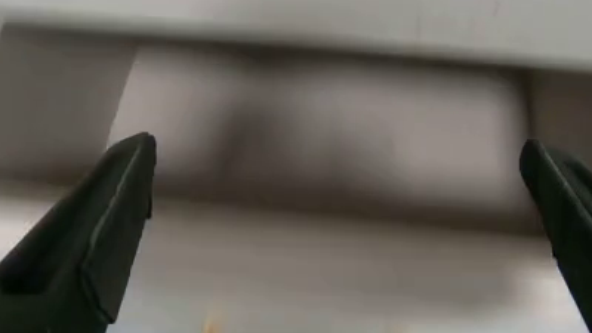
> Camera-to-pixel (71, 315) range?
About 8.7 centimetres
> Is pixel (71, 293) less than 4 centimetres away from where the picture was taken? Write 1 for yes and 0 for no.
0
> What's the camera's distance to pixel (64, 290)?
About 8.6 centimetres
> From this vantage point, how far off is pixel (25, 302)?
About 8.3 centimetres
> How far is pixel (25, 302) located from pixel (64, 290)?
About 0.6 centimetres
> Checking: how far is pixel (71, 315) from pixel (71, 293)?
About 0.4 centimetres
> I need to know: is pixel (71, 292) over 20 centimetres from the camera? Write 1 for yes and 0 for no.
0
